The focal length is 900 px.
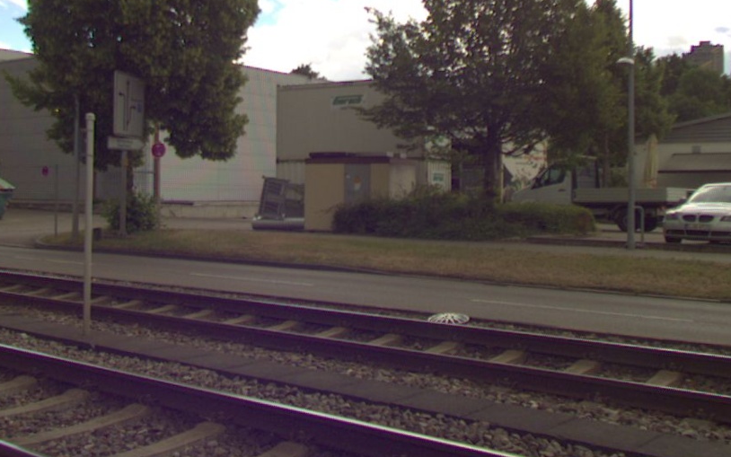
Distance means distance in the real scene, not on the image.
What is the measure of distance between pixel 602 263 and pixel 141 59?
13.4 metres

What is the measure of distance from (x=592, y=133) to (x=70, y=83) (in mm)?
14072

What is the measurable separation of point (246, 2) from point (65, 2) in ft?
17.3

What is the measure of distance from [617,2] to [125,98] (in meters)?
25.4

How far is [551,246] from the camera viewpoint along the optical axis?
72.2 feet

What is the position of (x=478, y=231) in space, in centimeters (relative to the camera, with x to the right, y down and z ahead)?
(289, 3, 2378)

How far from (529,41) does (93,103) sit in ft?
40.3

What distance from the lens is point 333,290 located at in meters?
15.1

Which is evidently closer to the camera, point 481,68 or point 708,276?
point 708,276

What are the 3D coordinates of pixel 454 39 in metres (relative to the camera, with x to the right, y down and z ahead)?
(2.30, -4.81, 23.38)

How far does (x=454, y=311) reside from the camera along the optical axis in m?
12.1

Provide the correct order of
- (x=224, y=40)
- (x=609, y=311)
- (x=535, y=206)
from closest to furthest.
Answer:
(x=609, y=311) → (x=224, y=40) → (x=535, y=206)

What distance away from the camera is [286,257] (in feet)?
67.6

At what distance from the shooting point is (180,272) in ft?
61.0

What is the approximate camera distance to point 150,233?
26.6 m

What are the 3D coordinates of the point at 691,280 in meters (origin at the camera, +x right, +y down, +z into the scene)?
(5.44, 0.82, 15.82)

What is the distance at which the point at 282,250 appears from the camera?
2182cm

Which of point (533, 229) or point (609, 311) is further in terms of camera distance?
point (533, 229)

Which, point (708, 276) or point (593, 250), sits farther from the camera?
point (593, 250)

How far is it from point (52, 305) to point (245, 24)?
16946mm

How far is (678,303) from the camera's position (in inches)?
578

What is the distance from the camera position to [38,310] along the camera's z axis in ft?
33.2

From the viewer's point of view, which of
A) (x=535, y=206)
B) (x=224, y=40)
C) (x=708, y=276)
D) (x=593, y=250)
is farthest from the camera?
(x=535, y=206)
